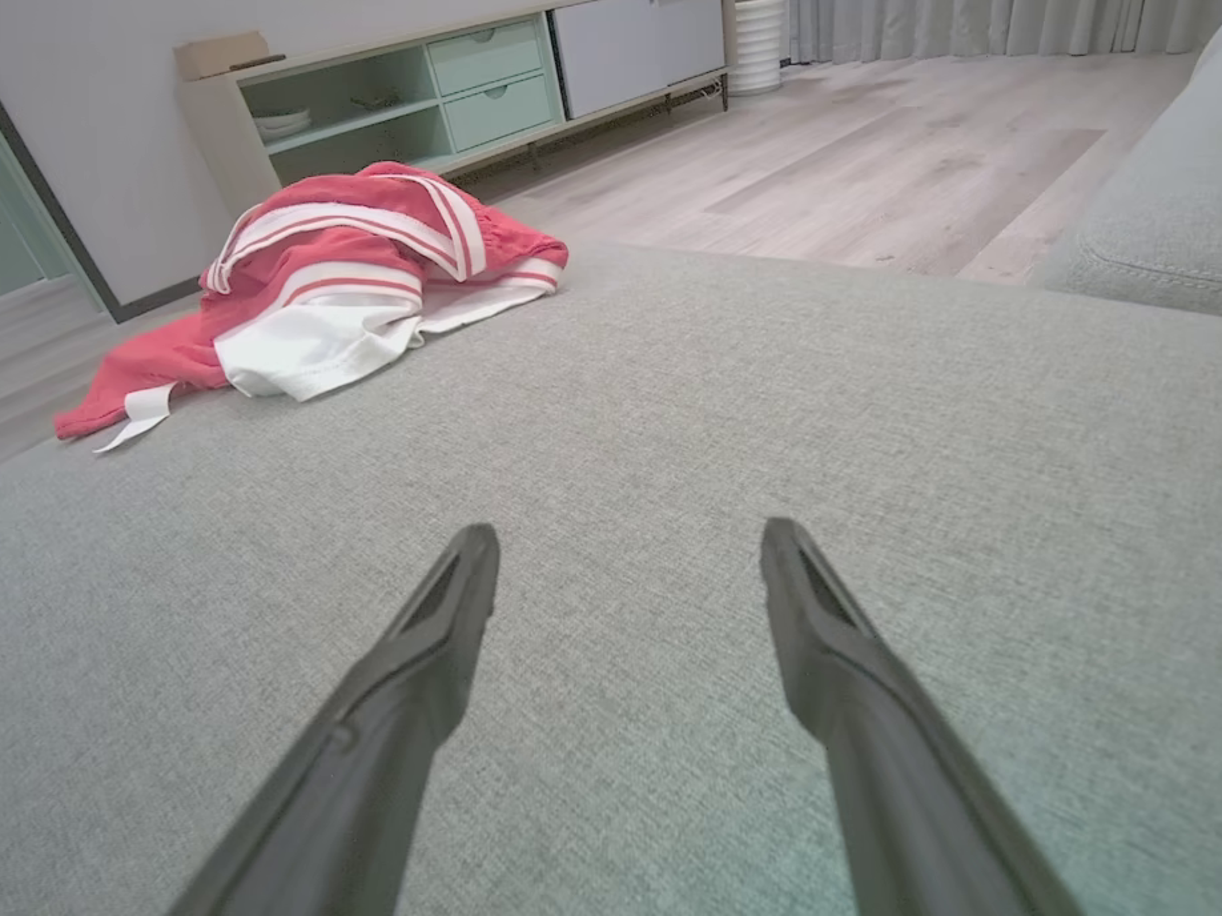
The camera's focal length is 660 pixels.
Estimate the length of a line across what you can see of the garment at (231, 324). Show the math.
Real size ≈ 27.0 cm
Edge pixels: (89, 389), (489, 207)
Apparent size = √((489 - 89)² + (389 - 207)²) = 439 px
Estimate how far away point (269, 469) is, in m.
0.28
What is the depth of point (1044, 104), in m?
2.08
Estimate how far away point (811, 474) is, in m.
0.20
